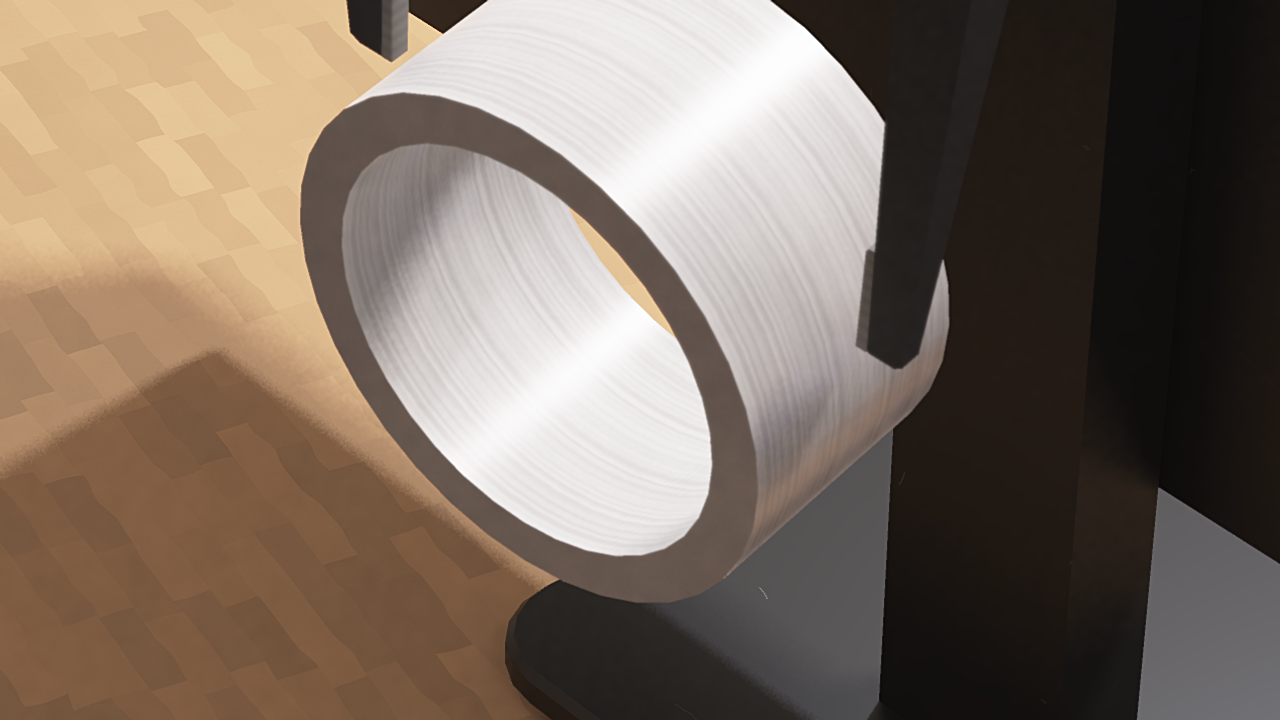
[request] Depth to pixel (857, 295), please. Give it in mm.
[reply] Maybe 730 mm.
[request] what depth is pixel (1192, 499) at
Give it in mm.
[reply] Somewhere near 1005 mm.
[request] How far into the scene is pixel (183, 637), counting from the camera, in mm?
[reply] Depth: 1107 mm.
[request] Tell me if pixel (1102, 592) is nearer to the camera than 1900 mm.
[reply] yep
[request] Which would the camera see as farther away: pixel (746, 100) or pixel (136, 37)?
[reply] That's pixel (136, 37).
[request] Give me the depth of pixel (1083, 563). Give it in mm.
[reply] Roughly 1004 mm from the viewpoint.
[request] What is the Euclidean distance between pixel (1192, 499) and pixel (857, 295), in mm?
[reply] Somewhere around 290 mm.
